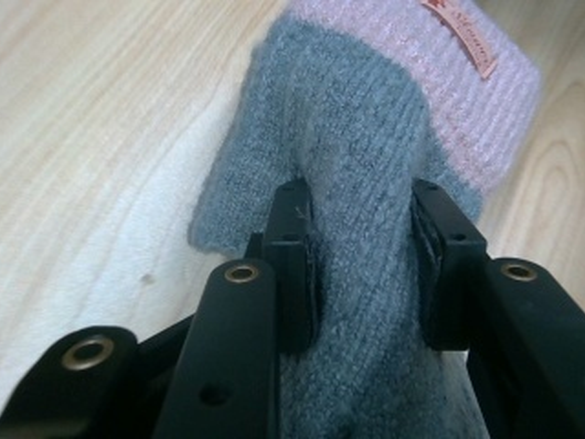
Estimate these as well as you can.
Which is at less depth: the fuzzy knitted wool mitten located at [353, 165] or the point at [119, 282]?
The fuzzy knitted wool mitten located at [353, 165].

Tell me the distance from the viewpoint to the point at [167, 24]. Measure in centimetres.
Approx. 17.4 centimetres.

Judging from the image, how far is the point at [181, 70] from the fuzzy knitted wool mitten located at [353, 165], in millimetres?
Approx. 117 millimetres.

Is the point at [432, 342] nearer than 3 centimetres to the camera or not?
No.

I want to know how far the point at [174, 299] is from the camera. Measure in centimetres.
Approx. 13.3 centimetres.

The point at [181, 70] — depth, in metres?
Approx. 0.166 metres.

